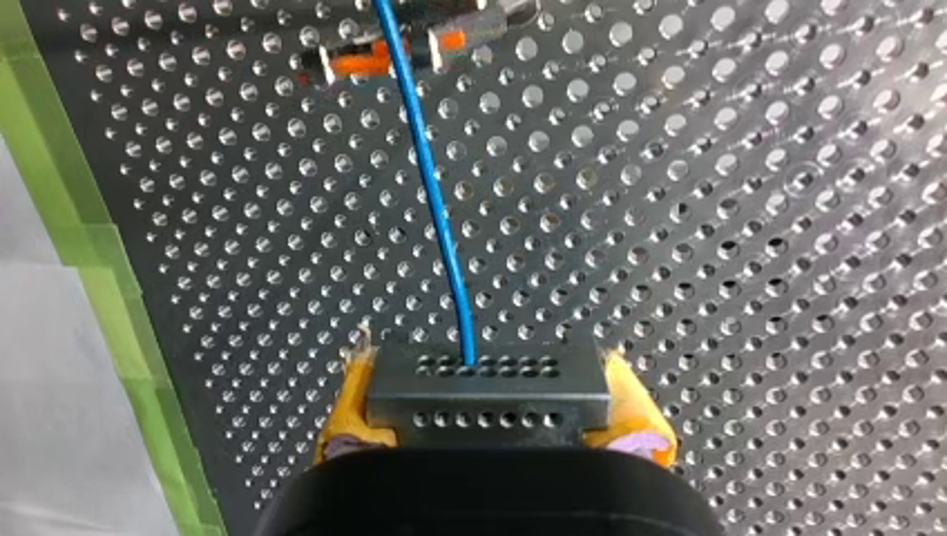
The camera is 30.2 cm above the table.
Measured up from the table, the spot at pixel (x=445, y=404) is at 21.7 cm.
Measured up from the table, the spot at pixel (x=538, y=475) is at 24.0 cm.
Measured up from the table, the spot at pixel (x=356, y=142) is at 0.0 cm.
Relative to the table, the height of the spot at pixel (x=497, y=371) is 20.8 cm.
